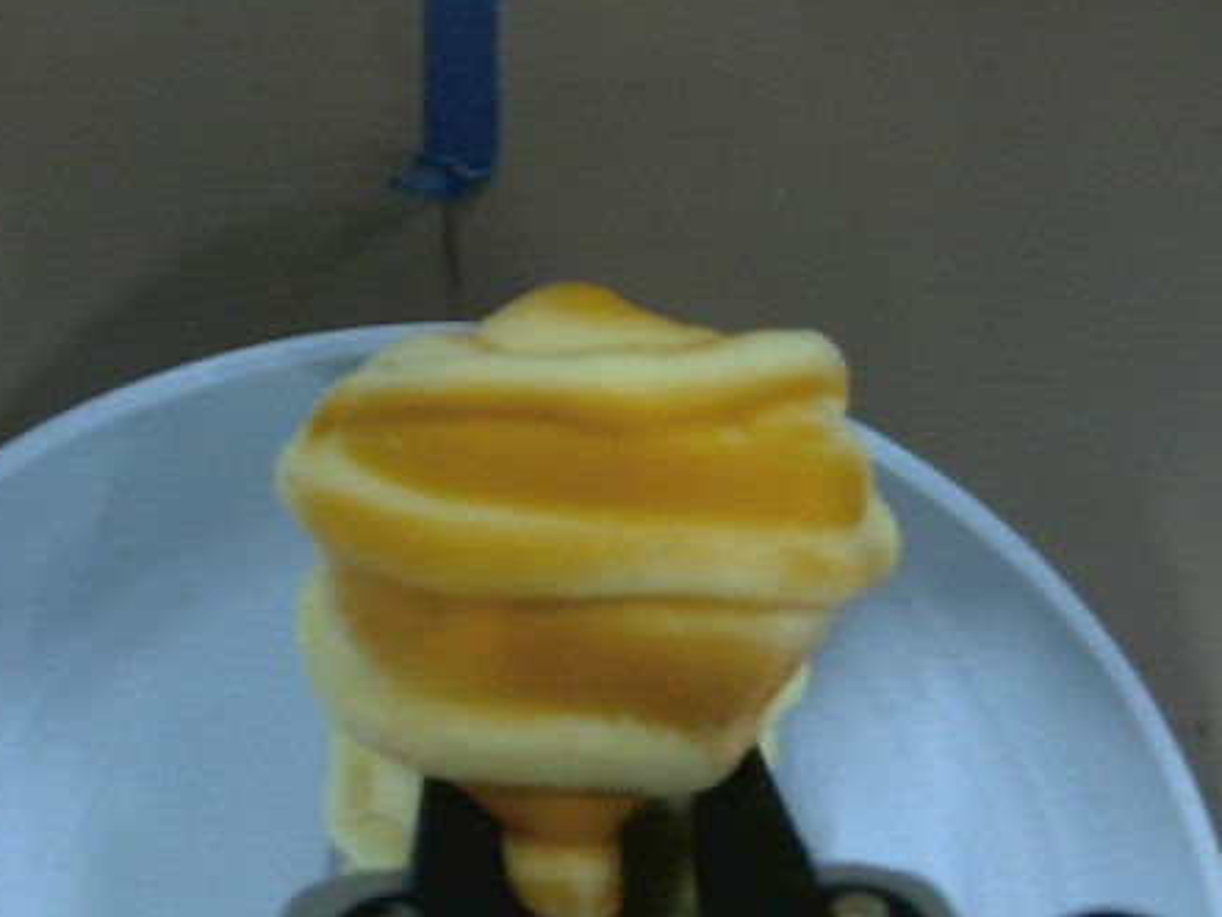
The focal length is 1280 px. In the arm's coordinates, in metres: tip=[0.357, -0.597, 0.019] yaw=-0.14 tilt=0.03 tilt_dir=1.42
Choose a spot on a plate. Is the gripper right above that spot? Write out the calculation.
Plate: at (31, 743)
Where the gripper would land: (594, 816)
Offset right in the picture ≈ -0.078 m
Offset up in the picture ≈ 0.002 m
Picture right, in the arm's axes = (cos(yaw), sin(yaw)) = (cos(-0.14), sin(-0.14)) = (0.990, -0.140)
Picture up, in the arm's axes = (-sin(yaw), cos(yaw)) = (0.140, 0.990)
Move = offset right * picture right + offset up * picture up = -0.078 * (0.990, -0.140) + 0.002 * (0.140, 0.990) = (-0.077, 0.013) m
New position = tip + move = (0.357, -0.597) + (-0.077, 0.013) = (0.280, -0.584) m
Distance to move = sqrt((-0.077)^2 + 0.013^2) = 0.078 m
Lined up (within 0.02 m)? 0.078 >= 0.02, so no
